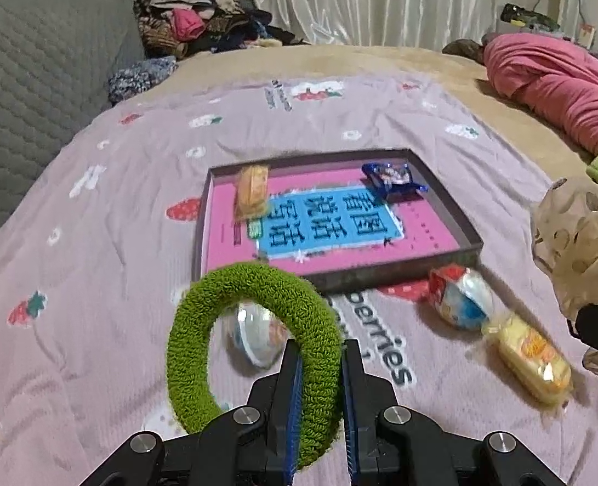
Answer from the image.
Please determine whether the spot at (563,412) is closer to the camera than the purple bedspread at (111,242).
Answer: yes
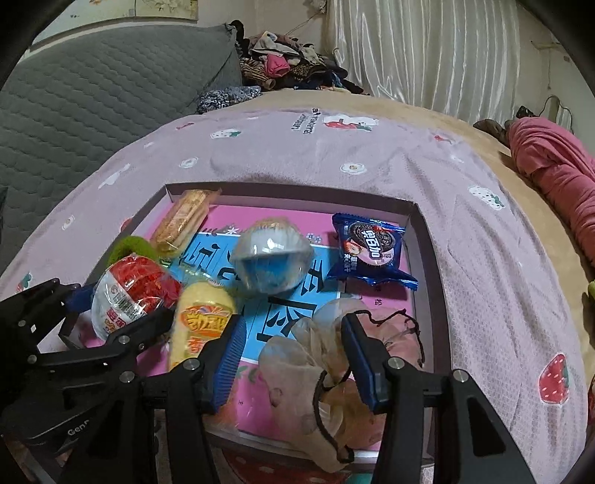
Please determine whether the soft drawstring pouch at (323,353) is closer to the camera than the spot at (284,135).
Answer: yes
